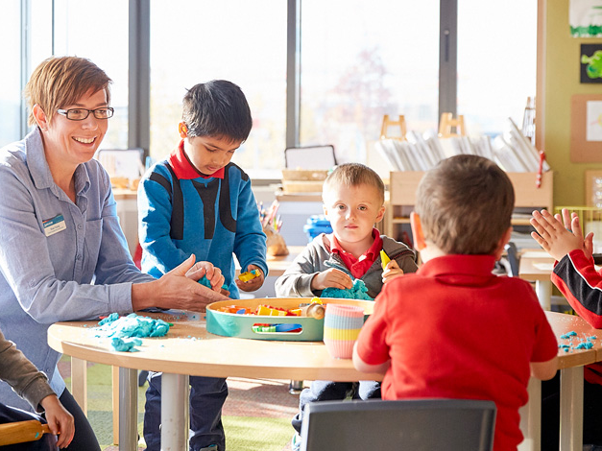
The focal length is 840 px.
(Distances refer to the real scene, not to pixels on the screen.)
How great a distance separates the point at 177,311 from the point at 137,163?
4096 millimetres

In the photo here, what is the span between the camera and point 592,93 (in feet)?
18.1

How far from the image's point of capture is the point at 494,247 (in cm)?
134

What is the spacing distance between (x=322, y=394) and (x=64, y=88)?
951mm

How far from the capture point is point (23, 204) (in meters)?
1.89

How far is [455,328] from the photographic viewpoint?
50.4 inches

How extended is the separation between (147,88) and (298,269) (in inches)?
169

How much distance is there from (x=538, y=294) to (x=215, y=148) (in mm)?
1587

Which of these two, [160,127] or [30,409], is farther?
[160,127]

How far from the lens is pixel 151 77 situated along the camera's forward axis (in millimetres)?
6219

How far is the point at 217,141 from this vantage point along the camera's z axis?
2255 millimetres

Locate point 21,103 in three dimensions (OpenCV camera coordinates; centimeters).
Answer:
(-197, -86, 589)

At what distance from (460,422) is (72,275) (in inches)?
45.9

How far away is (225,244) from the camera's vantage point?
2.51 m

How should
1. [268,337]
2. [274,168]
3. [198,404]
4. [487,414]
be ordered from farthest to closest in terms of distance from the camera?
[274,168]
[198,404]
[268,337]
[487,414]

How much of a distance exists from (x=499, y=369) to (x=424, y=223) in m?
0.26

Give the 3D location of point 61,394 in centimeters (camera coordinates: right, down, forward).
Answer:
(-55, 39, 192)

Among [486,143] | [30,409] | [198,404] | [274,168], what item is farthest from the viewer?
[274,168]

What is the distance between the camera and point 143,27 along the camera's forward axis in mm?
6149

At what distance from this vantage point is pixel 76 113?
199 centimetres

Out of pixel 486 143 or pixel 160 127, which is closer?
pixel 486 143

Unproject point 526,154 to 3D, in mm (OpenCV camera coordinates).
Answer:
(1387, -440, 5152)
